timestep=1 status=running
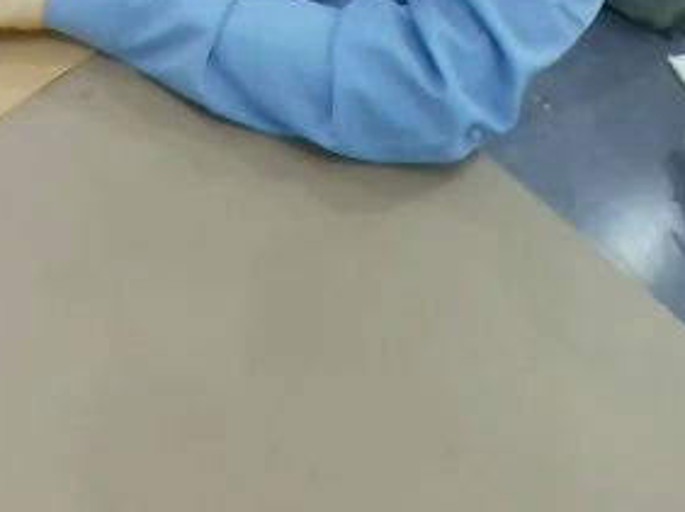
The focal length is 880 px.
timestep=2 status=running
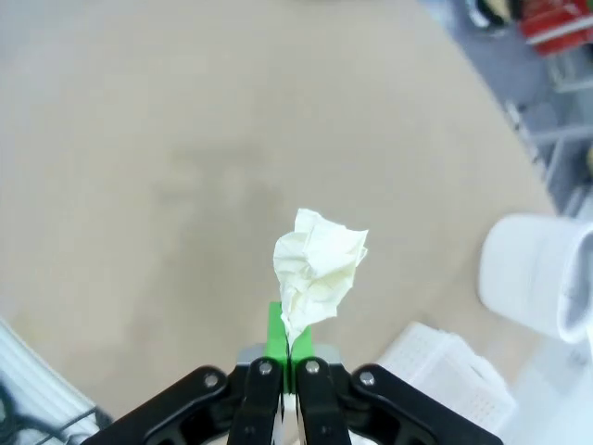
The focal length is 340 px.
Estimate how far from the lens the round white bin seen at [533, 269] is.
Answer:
0.292 metres
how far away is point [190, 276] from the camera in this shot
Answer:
0.304 metres
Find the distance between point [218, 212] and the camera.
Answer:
0.303 metres
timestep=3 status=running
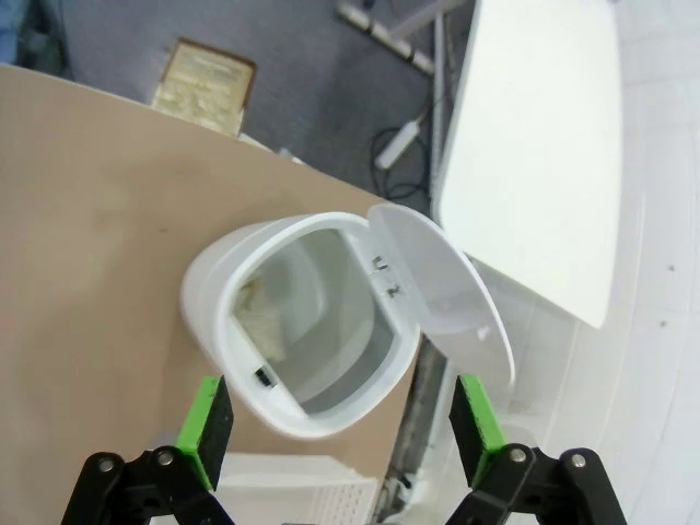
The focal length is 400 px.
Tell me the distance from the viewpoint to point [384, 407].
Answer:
0.442 metres
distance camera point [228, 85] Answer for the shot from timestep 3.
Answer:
1.018 metres
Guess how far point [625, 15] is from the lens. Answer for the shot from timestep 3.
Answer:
1.176 metres
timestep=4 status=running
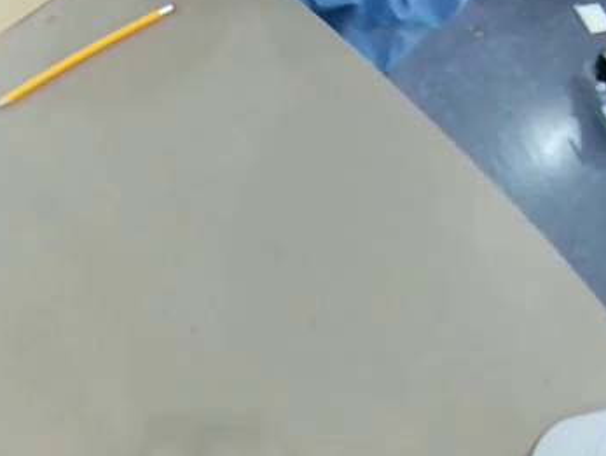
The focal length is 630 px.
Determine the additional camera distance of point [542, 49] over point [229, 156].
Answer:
1.354 metres
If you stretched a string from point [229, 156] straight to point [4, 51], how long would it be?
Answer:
0.228 metres
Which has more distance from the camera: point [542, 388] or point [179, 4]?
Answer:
point [179, 4]
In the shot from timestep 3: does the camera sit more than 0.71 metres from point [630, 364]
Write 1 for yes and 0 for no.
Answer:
1
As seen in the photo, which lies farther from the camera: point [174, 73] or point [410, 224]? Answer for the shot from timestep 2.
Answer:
point [410, 224]
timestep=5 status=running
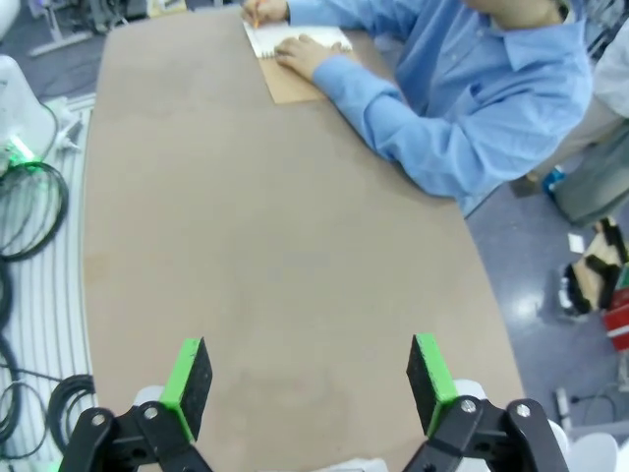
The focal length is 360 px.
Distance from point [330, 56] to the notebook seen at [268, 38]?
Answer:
0.163 metres
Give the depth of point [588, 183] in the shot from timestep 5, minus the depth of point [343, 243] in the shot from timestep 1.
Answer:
0.962 metres
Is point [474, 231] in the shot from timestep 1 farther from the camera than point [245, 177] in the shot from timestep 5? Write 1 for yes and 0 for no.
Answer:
1
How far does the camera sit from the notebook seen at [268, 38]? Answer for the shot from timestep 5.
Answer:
0.663 metres
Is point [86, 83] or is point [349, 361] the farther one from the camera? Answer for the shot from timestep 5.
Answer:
point [86, 83]
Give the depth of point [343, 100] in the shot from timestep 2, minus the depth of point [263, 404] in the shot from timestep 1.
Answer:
-0.203 metres
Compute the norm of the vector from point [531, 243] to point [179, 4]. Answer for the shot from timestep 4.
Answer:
0.379 metres
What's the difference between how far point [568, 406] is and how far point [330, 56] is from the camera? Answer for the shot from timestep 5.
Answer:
0.773 metres
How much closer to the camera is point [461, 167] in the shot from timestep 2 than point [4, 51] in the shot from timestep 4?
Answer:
0.148 metres
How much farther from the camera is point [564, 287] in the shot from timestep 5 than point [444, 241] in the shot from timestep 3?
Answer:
1.370 metres
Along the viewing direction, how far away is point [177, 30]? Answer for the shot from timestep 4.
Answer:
0.543 metres
